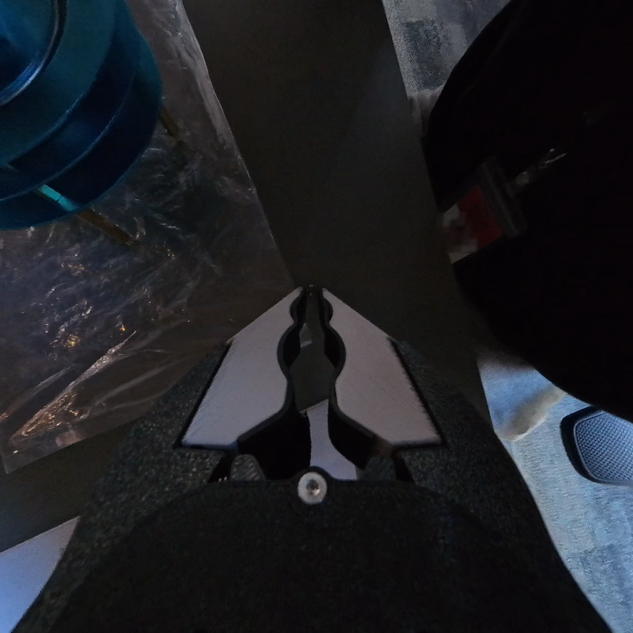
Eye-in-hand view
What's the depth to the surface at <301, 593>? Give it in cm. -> about 4.0 cm
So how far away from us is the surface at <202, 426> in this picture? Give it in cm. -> about 6.7 cm
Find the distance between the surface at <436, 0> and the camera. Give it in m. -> about 1.099 m
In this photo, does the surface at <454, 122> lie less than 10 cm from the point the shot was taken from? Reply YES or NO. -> NO
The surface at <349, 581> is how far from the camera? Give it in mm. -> about 41 mm
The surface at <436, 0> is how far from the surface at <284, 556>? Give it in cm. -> about 178.3 cm
